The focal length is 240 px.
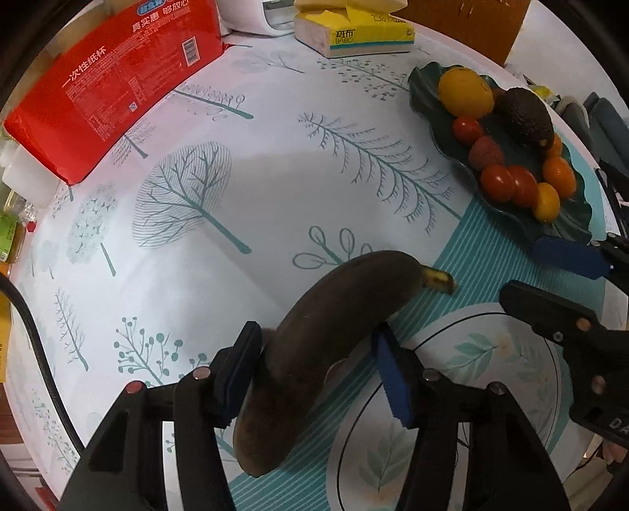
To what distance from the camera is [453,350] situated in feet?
0.386

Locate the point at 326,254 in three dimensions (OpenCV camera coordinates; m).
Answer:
(0.008, -0.007, 0.136)

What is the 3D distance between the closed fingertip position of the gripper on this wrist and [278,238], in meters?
0.056

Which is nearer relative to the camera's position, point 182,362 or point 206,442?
point 206,442

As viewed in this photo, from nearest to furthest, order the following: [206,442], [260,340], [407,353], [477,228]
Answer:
1. [206,442]
2. [407,353]
3. [260,340]
4. [477,228]

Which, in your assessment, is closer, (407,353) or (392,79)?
(407,353)

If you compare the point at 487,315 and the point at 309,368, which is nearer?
the point at 309,368

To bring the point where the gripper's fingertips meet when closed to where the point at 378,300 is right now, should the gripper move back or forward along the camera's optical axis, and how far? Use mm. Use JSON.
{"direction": "back", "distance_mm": 28}

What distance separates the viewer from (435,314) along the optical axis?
0.124 metres

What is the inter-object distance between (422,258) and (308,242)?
0.069 metres

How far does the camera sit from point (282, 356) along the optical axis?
0.304 ft

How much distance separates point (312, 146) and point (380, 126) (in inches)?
2.38

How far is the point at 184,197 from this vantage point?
15.0cm

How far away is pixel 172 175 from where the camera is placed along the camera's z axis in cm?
15.8

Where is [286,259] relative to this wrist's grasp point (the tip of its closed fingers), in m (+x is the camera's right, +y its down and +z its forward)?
(-0.015, -0.039, 0.005)

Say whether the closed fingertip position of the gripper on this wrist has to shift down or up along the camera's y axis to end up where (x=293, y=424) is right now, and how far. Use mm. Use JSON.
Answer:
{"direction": "down", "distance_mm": 33}

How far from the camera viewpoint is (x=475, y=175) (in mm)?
135

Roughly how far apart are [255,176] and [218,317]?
0.094 m

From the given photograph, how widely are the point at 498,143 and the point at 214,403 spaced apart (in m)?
0.281

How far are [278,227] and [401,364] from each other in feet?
0.330

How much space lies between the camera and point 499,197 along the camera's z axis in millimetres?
120

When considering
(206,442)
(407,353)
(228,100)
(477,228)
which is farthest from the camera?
(228,100)

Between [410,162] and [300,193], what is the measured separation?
0.084 m

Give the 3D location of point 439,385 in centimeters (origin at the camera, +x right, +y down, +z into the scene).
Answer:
(4.4, 4.1, 6.8)

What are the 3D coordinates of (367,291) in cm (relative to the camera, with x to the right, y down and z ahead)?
(2.3, 1.1, 10.2)

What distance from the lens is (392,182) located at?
149 mm

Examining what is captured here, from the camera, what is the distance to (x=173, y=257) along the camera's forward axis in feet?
0.452
